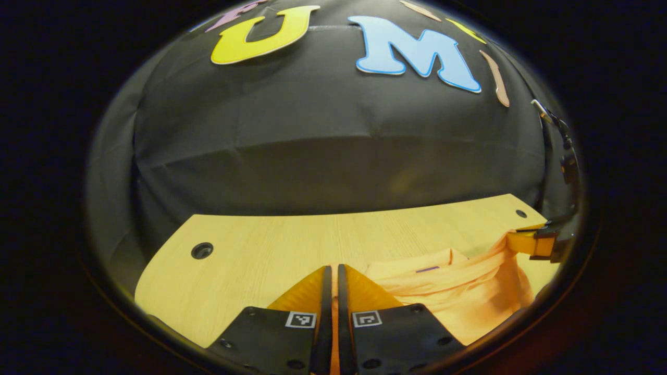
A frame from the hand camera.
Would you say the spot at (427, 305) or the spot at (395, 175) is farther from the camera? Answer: The spot at (395, 175).
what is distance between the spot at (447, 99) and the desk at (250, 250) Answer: ~58.2 centimetres.
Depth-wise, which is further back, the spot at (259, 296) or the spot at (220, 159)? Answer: The spot at (220, 159).
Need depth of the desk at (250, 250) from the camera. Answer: ~25.9 centimetres.
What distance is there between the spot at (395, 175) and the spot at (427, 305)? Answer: ~30.4 centimetres.
